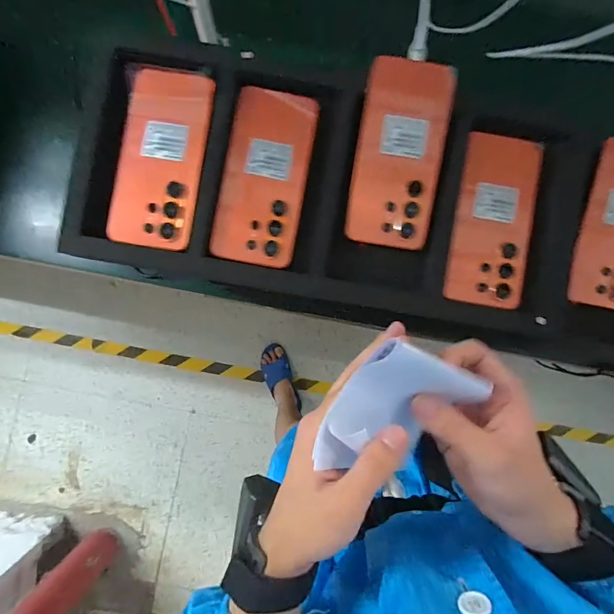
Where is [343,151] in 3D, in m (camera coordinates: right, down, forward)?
(0.035, -0.150, 0.359)

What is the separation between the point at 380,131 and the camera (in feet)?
1.168

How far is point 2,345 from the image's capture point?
1354 mm

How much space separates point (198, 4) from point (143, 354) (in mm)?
1170

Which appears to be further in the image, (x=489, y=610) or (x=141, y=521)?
(x=141, y=521)

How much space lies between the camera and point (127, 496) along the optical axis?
1336 mm

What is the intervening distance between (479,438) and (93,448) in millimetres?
1470

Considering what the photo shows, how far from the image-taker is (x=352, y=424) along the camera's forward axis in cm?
23.6

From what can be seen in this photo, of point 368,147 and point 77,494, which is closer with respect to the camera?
point 368,147

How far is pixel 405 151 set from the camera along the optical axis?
357 mm

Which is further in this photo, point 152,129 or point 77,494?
point 77,494

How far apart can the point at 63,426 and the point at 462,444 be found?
1.502 m

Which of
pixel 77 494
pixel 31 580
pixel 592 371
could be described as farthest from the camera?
pixel 77 494

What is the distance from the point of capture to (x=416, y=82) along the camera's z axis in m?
0.345

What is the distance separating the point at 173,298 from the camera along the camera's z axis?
1.362m

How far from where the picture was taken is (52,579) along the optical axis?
1.017 meters

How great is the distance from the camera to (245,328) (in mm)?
1439

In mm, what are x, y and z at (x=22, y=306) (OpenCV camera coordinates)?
(-1050, -3, 1375)

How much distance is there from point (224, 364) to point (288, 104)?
44.71 inches

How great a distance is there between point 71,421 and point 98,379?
0.559 ft

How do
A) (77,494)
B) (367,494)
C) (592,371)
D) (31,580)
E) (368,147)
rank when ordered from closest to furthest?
(367,494) < (368,147) < (592,371) < (31,580) < (77,494)

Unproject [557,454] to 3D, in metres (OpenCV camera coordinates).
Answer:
(0.202, 0.119, 0.301)

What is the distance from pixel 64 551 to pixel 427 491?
1397 millimetres
